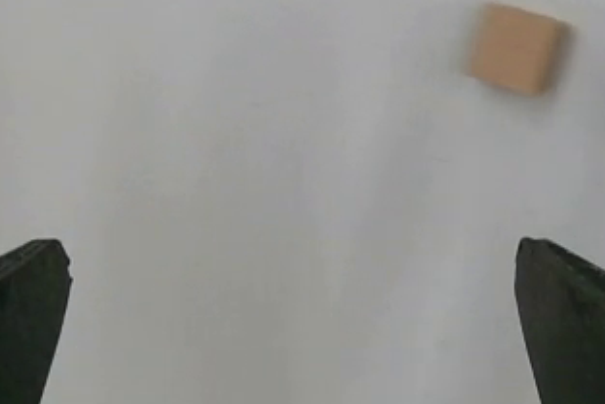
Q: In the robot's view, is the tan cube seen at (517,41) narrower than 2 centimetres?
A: nope
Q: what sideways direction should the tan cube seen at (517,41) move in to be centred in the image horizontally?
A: left
